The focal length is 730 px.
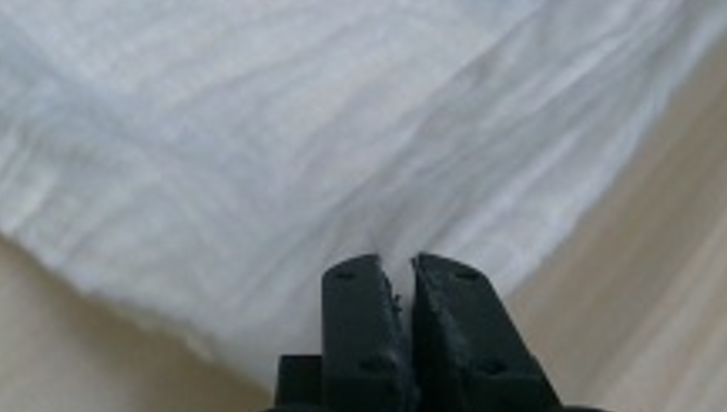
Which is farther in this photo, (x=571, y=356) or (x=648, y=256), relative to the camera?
(x=648, y=256)

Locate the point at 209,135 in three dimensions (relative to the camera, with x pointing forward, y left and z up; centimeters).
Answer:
(21.3, 4.5, 2.0)

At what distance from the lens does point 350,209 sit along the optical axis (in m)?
0.20

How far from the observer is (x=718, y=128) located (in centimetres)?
24.8

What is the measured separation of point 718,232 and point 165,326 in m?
0.16

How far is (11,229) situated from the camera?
0.19 m

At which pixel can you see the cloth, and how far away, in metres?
(209, 85), 0.224 metres

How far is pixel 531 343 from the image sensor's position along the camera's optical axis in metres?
0.19

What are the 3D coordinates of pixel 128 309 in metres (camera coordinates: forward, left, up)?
(0.177, 0.058, -0.026)

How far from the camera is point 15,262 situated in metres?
0.18

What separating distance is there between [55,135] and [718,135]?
208mm

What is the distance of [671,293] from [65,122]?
0.589 ft

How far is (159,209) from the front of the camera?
19.5 centimetres

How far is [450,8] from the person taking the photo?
261mm

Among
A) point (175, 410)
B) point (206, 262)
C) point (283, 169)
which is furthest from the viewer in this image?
point (283, 169)

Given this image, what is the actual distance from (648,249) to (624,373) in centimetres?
4.2

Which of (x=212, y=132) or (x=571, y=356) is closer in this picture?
(x=571, y=356)

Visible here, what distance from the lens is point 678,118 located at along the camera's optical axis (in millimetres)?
247
